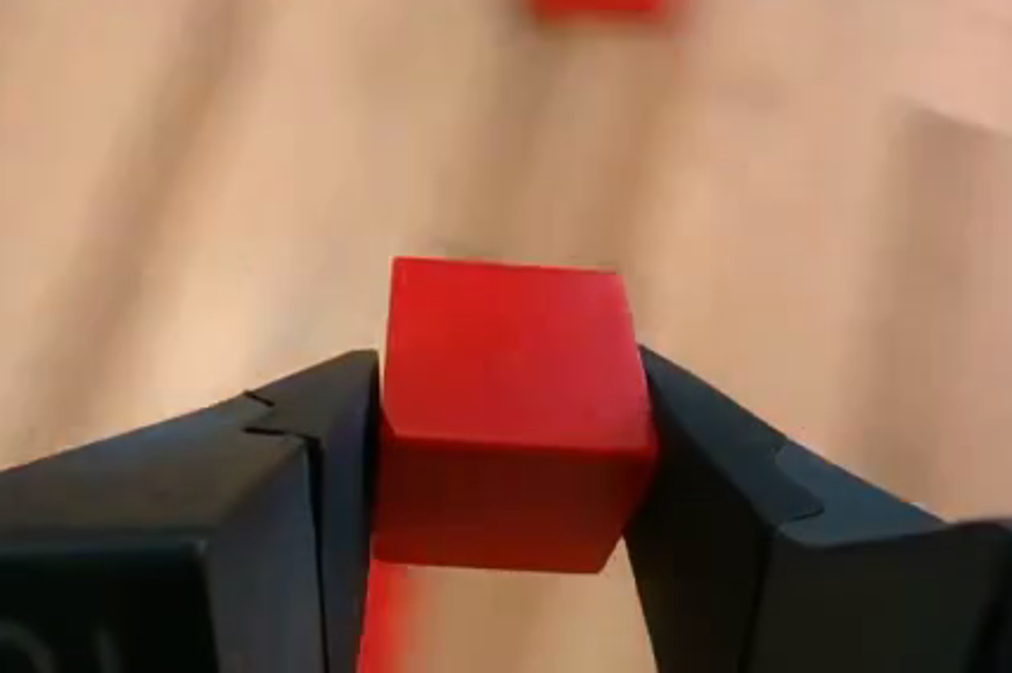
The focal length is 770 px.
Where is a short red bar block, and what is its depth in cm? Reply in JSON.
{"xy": [520, 446], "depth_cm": 8.3}
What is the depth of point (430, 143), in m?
0.312
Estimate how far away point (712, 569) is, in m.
0.069
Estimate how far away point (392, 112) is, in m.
0.315
